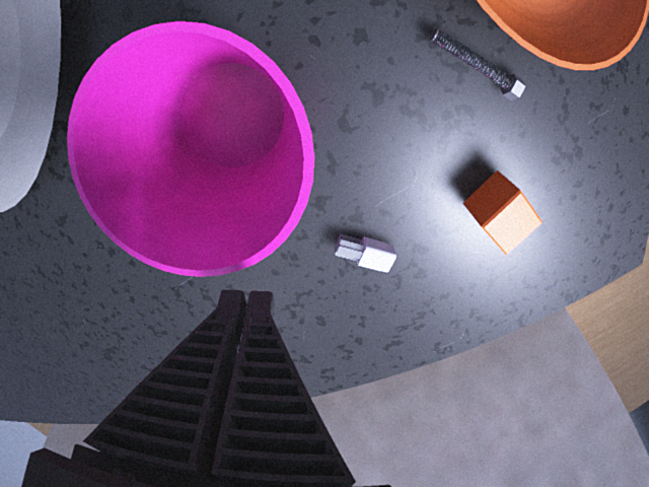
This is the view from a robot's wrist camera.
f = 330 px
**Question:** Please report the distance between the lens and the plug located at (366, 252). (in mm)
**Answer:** ~192 millimeters

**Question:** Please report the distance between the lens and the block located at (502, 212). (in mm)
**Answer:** ~158 millimeters

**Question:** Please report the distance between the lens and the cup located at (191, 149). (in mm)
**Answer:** ~163 millimeters

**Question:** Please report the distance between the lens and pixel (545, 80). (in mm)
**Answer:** ~144 millimeters

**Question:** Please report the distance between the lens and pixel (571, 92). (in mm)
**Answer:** ~146 millimeters

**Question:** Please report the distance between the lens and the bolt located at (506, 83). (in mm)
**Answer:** ~139 millimeters

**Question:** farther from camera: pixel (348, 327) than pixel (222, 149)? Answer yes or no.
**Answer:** yes

